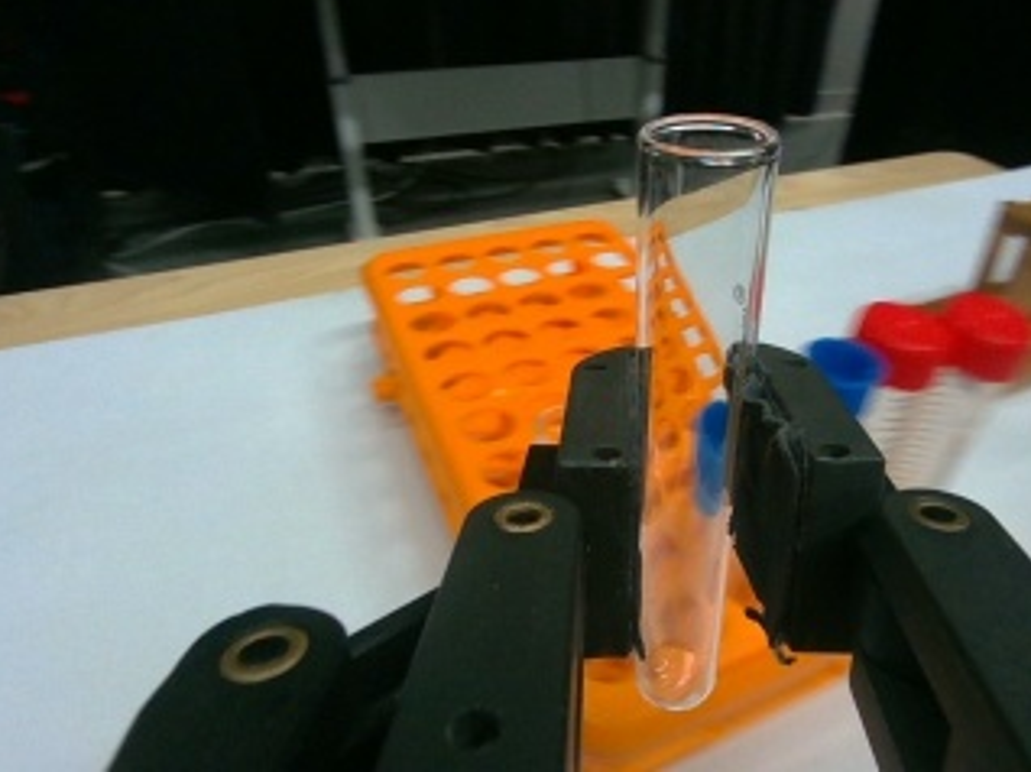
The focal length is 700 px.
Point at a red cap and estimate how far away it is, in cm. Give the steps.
Pixel: (902, 329)
Edge pixels: (881, 302), (930, 378)
Span in the image = √((930 - 881)² + (378 - 302)²) = 90 px
Real span ≈ 2.0 cm
Depth = focal length × real span / span in the image = 700 × 2.0 / 90 = 15.6 cm
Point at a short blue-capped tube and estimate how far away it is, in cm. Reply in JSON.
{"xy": [847, 361], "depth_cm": 14.3}
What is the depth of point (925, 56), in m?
1.309
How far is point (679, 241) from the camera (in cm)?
7.7
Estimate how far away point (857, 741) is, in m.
0.203
